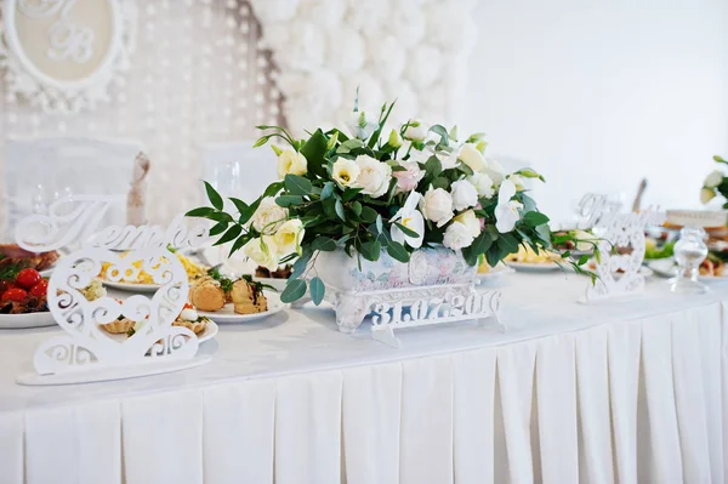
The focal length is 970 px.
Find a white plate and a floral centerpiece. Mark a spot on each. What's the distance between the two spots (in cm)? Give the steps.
White plate: pixel (200, 336), depth ≈ 167.7 cm
Floral centerpiece: pixel (380, 200), depth ≈ 173.6 cm
Gap in the image plane ≈ 39.2 cm
Depth gap = 173.6 - 167.7 = 5.9 cm
Total distance = √(gap in the image plane² + depth gap²) = √(39.2² + 5.9²) = 39.6 cm
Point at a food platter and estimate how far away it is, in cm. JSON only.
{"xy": [245, 318], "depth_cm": 181.3}
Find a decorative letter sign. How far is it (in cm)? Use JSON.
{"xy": [113, 267], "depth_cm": 166.1}
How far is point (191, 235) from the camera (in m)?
1.61
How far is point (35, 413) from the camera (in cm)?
142.8
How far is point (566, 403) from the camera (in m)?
1.85
